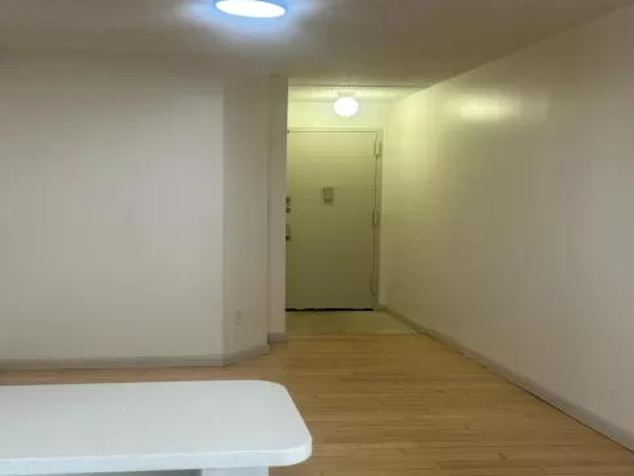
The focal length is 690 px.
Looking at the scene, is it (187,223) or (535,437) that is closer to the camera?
(535,437)

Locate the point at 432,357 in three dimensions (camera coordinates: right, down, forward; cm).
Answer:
(89, 92, 547)

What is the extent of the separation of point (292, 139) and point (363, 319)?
2005mm

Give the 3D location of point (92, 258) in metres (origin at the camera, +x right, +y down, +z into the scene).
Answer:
(-1.58, 0.15, 4.74)

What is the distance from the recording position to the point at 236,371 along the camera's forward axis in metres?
4.90

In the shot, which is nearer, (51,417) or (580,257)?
(51,417)

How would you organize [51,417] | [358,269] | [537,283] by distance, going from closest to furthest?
[51,417] → [537,283] → [358,269]

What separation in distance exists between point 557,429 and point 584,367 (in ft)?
1.21

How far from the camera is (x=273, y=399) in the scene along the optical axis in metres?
1.68

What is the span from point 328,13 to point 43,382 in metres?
2.88

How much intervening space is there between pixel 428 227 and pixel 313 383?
219cm

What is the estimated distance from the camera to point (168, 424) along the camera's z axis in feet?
4.89

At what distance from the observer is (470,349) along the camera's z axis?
17.8 ft

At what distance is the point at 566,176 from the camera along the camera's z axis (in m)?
4.12

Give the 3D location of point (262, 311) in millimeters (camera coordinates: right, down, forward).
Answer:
(-431, 578, 5440)

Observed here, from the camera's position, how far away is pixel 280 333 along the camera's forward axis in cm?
580

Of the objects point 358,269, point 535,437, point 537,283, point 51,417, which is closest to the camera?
point 51,417

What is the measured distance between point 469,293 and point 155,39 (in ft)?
9.84

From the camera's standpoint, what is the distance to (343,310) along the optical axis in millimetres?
7476

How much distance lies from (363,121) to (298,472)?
4.83m

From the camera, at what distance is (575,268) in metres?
4.04

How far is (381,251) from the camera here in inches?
295

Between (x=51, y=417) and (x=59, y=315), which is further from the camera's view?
(x=59, y=315)
